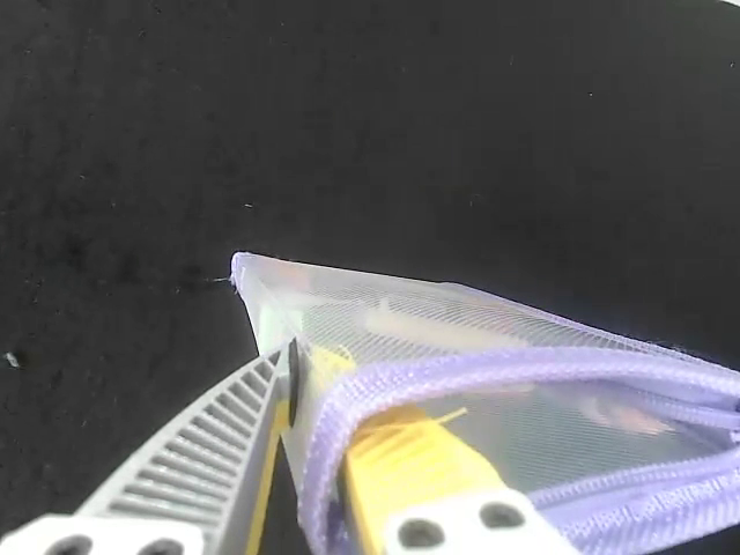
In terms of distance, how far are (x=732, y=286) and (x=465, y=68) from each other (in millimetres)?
230

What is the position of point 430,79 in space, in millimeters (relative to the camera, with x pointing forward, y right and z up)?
(325, 45, 117)

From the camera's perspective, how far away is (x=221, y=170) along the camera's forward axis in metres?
0.293

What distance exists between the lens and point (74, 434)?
0.263 metres

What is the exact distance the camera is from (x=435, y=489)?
8.3cm

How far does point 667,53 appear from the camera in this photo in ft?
1.190

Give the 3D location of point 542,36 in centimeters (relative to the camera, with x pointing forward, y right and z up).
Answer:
(34.4, 12.1, 15.2)

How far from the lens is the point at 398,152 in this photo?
0.315 m

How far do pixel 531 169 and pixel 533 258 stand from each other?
5.6cm

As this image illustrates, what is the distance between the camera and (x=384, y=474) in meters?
0.088

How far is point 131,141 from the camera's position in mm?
285

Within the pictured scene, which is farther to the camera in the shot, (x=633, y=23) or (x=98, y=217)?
(x=633, y=23)

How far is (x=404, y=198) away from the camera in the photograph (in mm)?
312

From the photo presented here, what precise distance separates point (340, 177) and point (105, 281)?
138 millimetres

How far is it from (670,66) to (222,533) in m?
0.411

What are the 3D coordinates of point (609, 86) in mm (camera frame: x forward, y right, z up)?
(350, 167, 122)

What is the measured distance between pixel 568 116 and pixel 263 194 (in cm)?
20.3

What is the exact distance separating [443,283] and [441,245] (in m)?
0.024

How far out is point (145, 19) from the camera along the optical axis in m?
0.294
